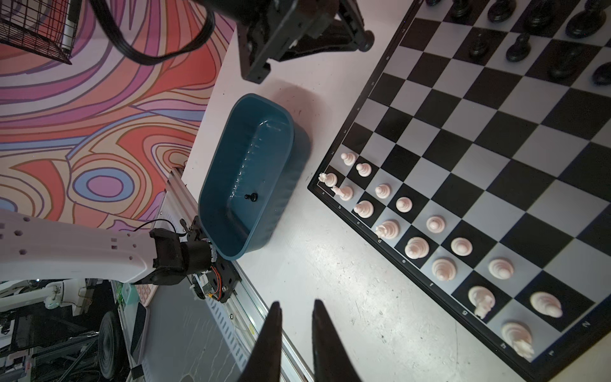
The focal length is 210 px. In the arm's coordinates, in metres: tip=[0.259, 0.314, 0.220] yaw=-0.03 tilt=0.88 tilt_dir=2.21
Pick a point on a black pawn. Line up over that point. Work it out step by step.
Black pawn: pixel (518, 51)
Spot straight below the gripper: (392, 261)
Offset right in the image ≈ 0.124 m
Offset up in the image ≈ 0.180 m
Image right, in the arm's axes = (cos(yaw), sin(yaw)) = (cos(-0.03), sin(-0.03)) = (1.000, -0.030)
Image up, in the arm's axes = (-sin(yaw), cos(yaw)) = (0.030, 1.000)
Move = offset right × image right + offset up × image up = 0.124 × (1.000, -0.030) + 0.180 × (0.030, 1.000) = (0.129, 0.176) m
Goal = tip + move = (0.259, 0.314) + (0.129, 0.176) = (0.388, 0.490) m
Length of the move = √(0.129² + 0.176²) = 0.218 m
Lined up already (within 0.02 m)? 0.218 ≥ 0.02, so no
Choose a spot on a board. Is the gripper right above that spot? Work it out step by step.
Board: pixel (482, 138)
Spot straight below the gripper: (392, 261)
Offset right in the image ≈ 0.092 m
Offset up in the image ≈ 0.114 m
Image right, in the arm's axes = (cos(yaw), sin(yaw)) = (cos(-0.03), sin(-0.03)) = (1.000, -0.030)
Image up, in the arm's axes = (-sin(yaw), cos(yaw)) = (0.030, 1.000)
Move = offset right × image right + offset up × image up = 0.092 × (1.000, -0.030) + 0.114 × (0.030, 1.000) = (0.095, 0.111) m
Goal = tip + move = (0.259, 0.314) + (0.095, 0.111) = (0.354, 0.425) m
Length of the move = √(0.095² + 0.111²) = 0.146 m
Lined up (within 0.02 m)? 0.146 ≥ 0.02, so no
